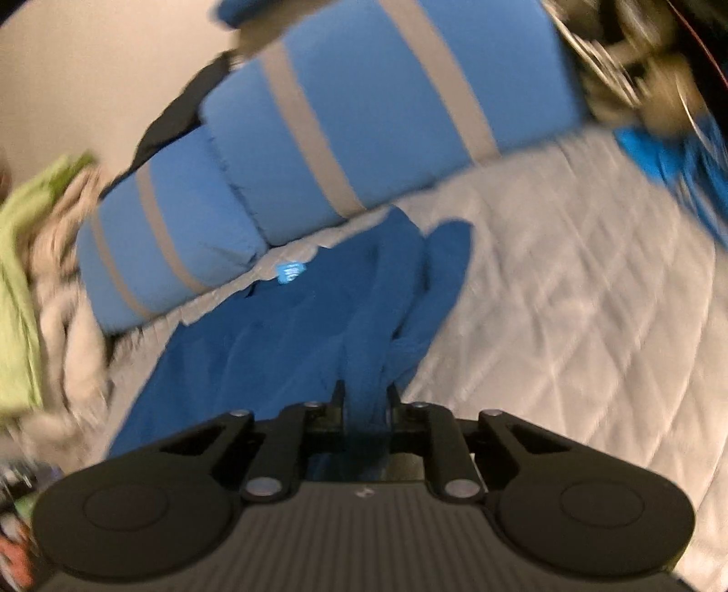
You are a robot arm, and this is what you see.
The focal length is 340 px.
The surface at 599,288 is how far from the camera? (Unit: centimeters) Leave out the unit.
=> 21.9
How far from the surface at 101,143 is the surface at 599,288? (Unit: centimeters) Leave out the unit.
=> 134.0
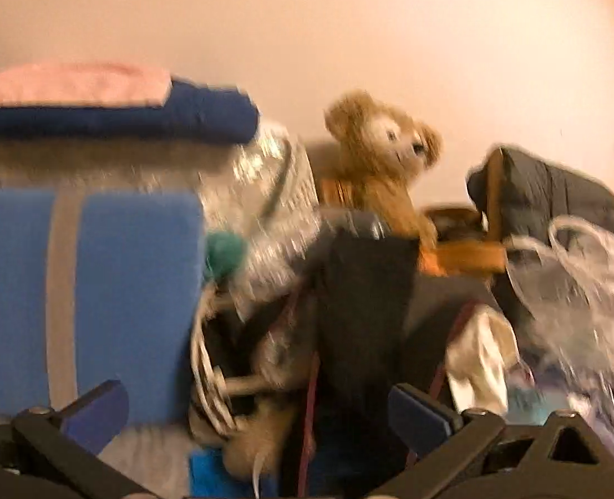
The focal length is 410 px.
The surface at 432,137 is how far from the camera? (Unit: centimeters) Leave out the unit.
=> 83.7
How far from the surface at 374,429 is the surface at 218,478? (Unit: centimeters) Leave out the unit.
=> 21.8
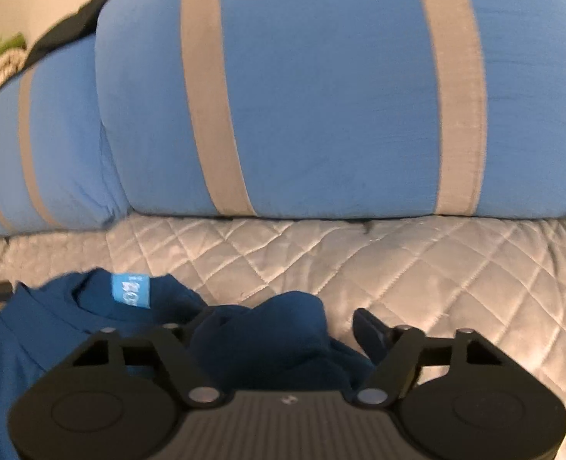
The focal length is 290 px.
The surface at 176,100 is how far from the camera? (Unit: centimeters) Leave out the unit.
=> 24.4
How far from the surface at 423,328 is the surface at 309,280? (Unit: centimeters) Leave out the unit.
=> 10.0
